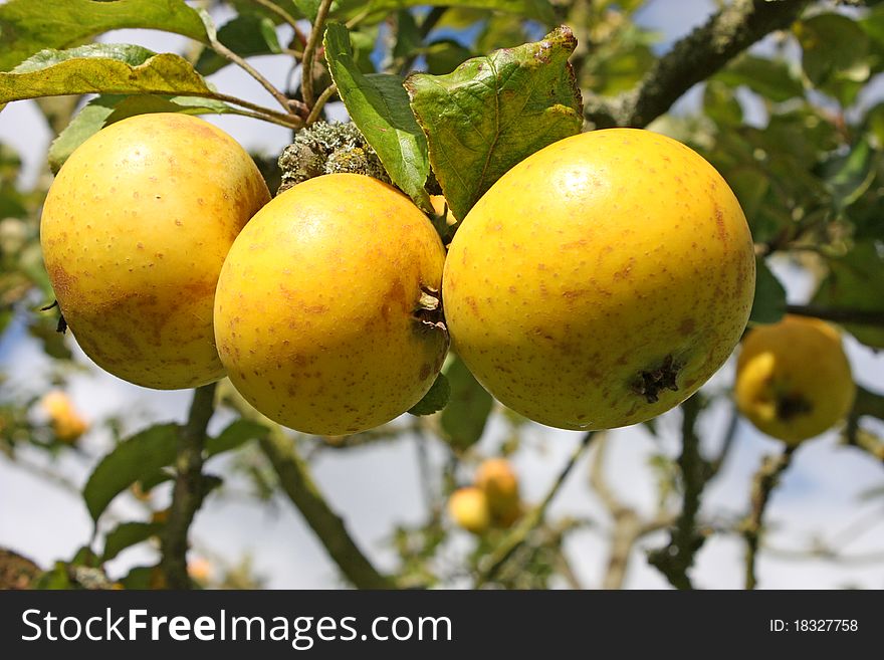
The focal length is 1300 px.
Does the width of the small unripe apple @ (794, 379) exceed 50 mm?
yes
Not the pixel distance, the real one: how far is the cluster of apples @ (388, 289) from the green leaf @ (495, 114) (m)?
0.054 m
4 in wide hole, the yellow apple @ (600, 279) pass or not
yes
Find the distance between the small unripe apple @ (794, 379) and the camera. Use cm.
63.6 cm
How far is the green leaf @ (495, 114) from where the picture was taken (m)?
0.333 m
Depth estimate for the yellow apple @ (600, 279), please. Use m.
0.301 m
